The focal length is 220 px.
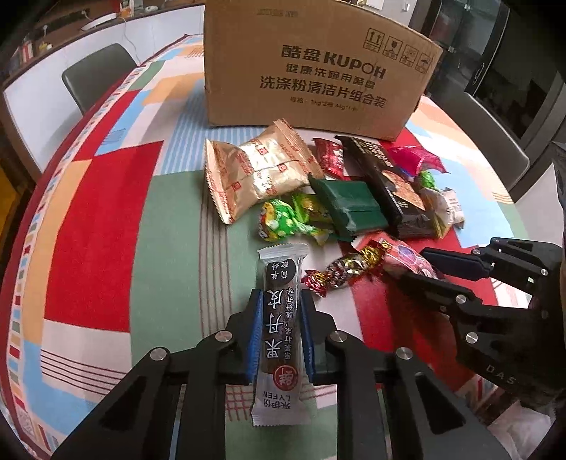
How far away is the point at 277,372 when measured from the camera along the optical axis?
0.093 m

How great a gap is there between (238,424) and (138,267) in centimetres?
11.9

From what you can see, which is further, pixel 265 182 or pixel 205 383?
pixel 265 182

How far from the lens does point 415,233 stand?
0.154 metres

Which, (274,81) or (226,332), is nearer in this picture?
(226,332)

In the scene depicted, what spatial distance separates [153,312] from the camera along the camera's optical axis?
0.374 ft

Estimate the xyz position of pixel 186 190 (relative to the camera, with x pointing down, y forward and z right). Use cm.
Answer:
(-4.1, 16.1, -7.6)

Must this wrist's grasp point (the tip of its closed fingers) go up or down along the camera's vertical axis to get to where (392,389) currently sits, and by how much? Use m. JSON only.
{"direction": "down", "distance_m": 0.017}

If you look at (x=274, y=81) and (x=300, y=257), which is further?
(x=274, y=81)

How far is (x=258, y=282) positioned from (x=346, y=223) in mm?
67

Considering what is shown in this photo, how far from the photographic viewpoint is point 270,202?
0.138 meters

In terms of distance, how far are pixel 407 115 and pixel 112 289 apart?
333mm

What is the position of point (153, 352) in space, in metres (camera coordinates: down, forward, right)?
(0.041, 0.062, -0.046)

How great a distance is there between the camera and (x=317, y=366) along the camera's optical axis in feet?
0.216

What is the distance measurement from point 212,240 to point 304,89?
0.533 feet

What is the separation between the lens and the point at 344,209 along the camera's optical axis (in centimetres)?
13.9

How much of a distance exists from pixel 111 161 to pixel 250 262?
7.50 inches

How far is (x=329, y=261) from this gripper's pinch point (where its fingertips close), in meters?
0.043

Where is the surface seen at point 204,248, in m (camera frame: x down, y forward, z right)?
(0.005, 0.140, -0.051)

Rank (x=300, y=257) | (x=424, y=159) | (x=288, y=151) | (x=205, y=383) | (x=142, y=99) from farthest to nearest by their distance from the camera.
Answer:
(x=142, y=99), (x=424, y=159), (x=288, y=151), (x=300, y=257), (x=205, y=383)

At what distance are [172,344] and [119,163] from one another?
184 mm

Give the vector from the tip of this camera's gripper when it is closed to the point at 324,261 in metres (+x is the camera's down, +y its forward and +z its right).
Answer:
(-0.021, 0.016, 0.031)

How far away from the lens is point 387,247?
0.142 metres

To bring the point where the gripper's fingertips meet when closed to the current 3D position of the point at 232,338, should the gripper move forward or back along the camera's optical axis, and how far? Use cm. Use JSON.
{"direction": "back", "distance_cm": 5.6}

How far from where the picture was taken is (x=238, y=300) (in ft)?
0.415

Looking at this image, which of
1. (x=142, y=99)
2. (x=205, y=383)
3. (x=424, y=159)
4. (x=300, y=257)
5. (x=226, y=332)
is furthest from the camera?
(x=142, y=99)

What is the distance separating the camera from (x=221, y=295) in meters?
0.127
